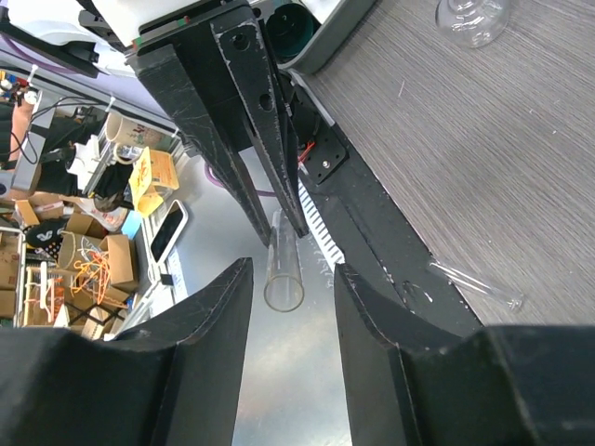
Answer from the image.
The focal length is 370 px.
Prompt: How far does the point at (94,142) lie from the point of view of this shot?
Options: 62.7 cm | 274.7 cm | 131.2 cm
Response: 131.2 cm

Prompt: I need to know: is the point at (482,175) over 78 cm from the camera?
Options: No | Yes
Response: No

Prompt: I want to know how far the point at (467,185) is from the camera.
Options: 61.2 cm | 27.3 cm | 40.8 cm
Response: 40.8 cm

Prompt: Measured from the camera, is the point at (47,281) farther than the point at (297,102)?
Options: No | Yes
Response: Yes

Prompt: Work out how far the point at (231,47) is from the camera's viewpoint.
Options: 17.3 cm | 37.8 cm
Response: 17.3 cm

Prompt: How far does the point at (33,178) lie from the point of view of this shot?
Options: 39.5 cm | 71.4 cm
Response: 71.4 cm

